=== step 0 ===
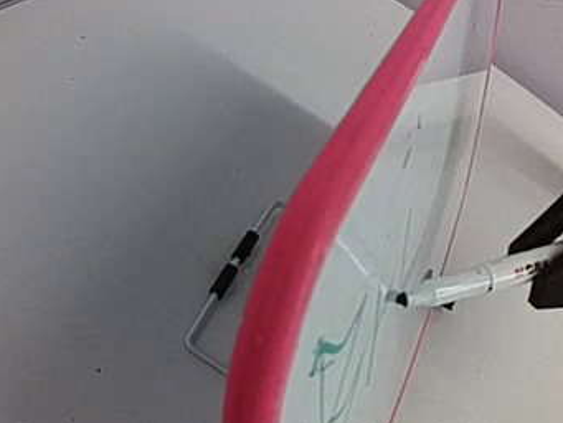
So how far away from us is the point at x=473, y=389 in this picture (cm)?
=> Its depth is about 41.2 cm.
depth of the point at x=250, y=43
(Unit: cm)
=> 62.0 cm from the camera.
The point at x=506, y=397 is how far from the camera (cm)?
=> Its depth is about 41.4 cm.
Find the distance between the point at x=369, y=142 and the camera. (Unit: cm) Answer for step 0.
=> Close to 7.3 cm.
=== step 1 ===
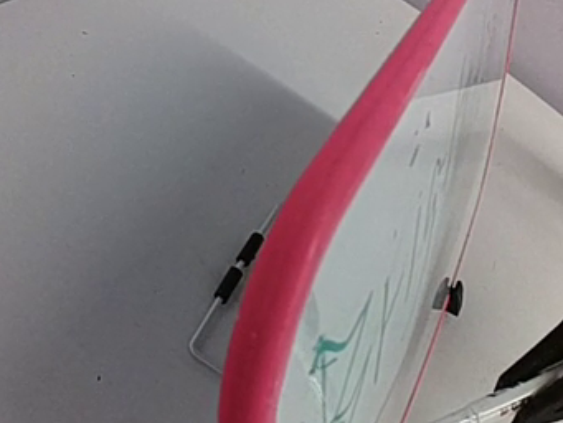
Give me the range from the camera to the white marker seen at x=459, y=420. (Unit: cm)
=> Estimated at 17.9 cm.
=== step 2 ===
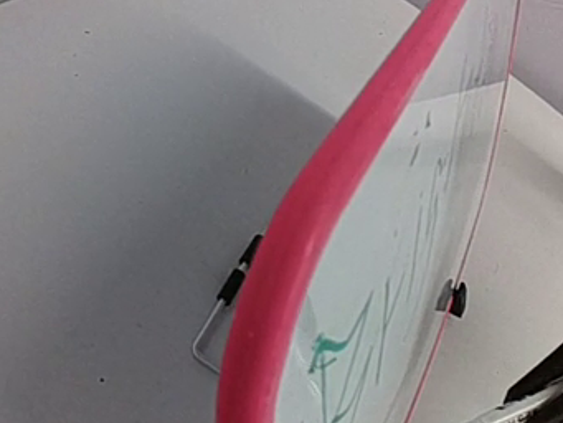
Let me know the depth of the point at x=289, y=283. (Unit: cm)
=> The point at x=289, y=283 sits about 6.2 cm away.
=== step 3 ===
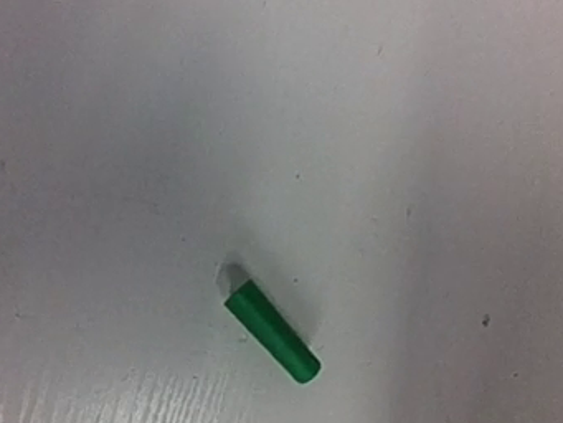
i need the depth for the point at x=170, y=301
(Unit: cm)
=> Close to 18.9 cm.
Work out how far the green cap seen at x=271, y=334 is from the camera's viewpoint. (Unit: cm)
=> Maybe 18.9 cm.
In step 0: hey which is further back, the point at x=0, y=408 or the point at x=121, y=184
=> The point at x=121, y=184 is further.
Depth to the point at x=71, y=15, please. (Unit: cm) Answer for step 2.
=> Maybe 53.9 cm.
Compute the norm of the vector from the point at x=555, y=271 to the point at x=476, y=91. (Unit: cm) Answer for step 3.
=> approx 9.4 cm
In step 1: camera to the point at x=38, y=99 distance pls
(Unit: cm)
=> I'd say 45.6 cm.
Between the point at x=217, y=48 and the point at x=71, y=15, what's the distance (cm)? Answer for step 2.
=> approx 15.9 cm
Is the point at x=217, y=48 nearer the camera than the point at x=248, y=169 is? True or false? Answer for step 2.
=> False
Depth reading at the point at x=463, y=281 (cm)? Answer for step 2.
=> Maybe 47.3 cm.
